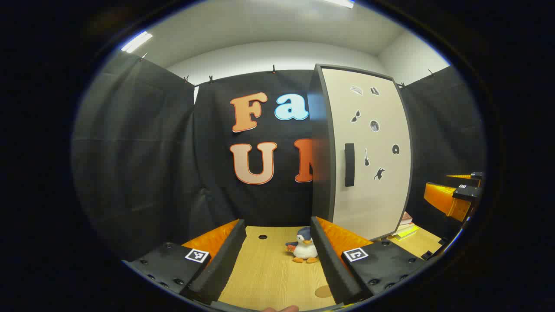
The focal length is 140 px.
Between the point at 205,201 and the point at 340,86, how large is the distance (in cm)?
112.0

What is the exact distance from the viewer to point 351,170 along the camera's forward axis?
1.227 feet

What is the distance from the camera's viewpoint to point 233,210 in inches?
38.01

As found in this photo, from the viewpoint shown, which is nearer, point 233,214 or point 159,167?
point 159,167

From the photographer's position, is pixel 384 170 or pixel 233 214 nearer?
pixel 384 170

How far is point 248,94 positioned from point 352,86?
31.27 inches

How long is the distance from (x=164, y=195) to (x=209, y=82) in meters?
1.086

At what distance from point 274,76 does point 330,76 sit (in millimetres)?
732

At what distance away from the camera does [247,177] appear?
3.103 ft

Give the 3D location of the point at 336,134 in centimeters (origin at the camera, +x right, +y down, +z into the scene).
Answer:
(19.4, -8.6, 41.2)

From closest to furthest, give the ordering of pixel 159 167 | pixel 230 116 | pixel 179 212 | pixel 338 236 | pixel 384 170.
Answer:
pixel 338 236
pixel 384 170
pixel 159 167
pixel 179 212
pixel 230 116

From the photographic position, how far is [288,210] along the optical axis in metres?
0.933

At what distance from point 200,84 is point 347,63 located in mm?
1516

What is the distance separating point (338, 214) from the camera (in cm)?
41.9

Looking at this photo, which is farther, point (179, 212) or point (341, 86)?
point (179, 212)

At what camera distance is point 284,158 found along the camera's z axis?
36.66 inches

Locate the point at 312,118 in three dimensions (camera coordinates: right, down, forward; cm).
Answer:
(18.9, -23.1, 68.7)

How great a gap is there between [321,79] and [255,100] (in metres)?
0.655

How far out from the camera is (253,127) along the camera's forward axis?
950mm

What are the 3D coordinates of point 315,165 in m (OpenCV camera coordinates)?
(0.200, 0.045, 0.680)

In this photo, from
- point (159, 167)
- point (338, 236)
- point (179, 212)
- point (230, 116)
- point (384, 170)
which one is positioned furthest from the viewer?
point (230, 116)

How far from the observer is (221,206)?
0.939 meters

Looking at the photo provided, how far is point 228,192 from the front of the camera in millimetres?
961
